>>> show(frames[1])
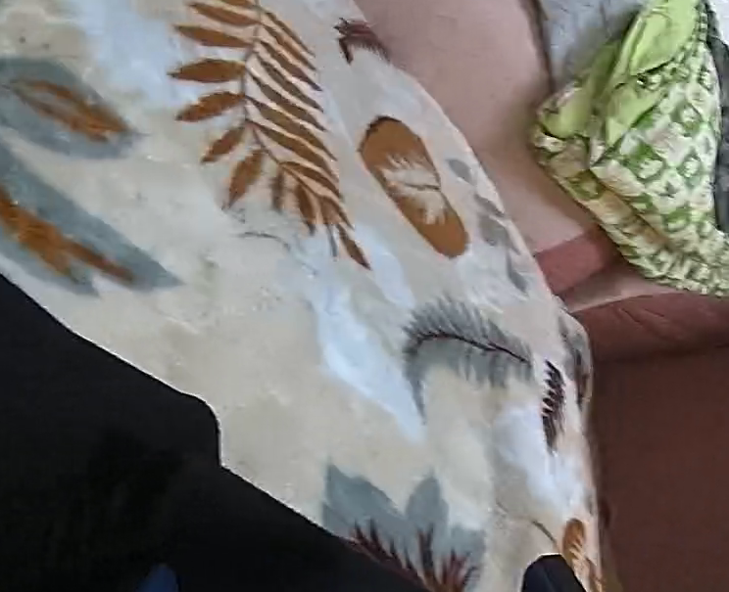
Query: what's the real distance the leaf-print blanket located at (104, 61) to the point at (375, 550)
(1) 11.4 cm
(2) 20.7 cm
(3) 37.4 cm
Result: 2
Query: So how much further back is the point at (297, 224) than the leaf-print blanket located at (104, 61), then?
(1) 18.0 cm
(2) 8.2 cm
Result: 2
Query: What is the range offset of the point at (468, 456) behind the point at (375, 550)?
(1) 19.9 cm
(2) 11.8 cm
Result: 2
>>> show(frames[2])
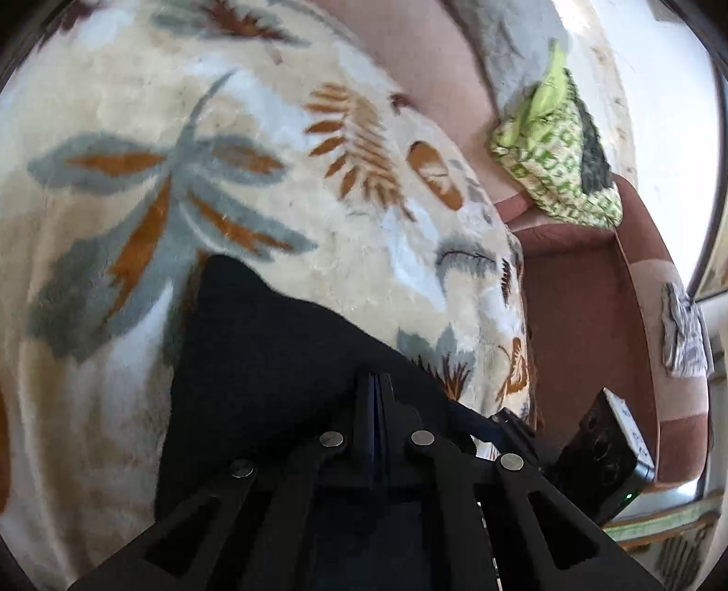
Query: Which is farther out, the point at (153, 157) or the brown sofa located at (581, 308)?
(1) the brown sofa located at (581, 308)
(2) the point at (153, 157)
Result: 1
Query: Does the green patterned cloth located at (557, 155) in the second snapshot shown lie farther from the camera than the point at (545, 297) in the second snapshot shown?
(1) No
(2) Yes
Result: 1
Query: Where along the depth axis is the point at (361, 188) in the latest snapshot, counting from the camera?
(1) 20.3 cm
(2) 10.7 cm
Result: 1
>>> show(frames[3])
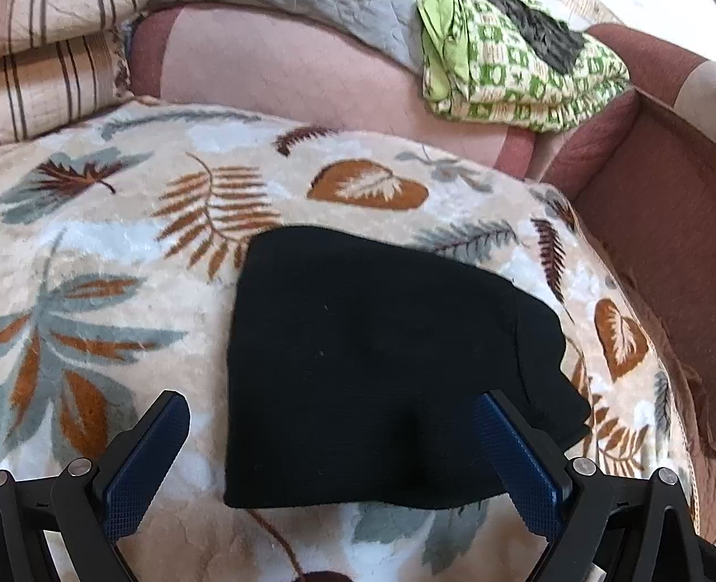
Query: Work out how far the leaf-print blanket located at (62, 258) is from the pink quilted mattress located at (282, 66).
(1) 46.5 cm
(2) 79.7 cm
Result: 1
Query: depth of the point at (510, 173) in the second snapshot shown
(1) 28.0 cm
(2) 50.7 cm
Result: 2
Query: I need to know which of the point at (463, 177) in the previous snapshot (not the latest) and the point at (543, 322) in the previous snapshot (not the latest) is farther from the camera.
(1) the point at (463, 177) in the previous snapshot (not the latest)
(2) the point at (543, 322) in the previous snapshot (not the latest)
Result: 2
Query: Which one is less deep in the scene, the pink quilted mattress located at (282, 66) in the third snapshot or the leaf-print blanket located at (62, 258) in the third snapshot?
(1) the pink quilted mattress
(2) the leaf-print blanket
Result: 2
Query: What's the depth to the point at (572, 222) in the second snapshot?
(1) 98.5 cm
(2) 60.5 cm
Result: 2
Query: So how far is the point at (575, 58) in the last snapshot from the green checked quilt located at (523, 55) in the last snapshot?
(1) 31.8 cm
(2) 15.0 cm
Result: 2
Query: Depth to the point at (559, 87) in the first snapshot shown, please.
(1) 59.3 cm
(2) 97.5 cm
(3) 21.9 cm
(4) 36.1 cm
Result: 1
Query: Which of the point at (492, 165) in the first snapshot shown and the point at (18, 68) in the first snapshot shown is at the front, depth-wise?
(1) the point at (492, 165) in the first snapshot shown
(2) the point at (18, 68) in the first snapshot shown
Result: 2
